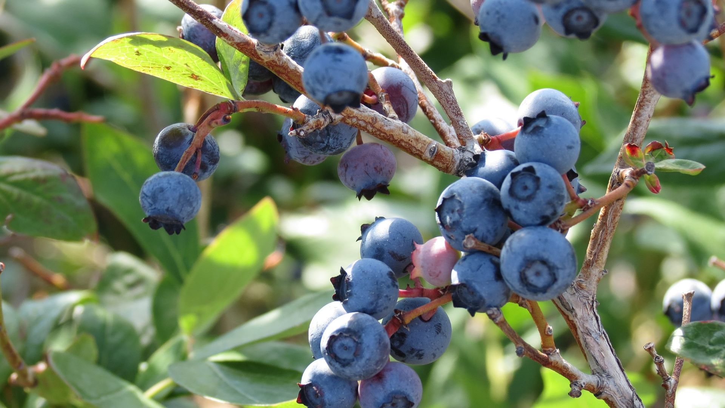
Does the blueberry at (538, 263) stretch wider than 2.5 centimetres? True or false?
False.
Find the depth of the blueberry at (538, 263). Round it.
15 centimetres.
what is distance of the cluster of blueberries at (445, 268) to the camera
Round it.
17 centimetres.
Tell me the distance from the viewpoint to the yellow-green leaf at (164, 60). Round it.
17 centimetres.
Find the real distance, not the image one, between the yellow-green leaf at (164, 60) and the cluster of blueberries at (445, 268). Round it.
6 centimetres.
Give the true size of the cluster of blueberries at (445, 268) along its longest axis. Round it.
7 centimetres.
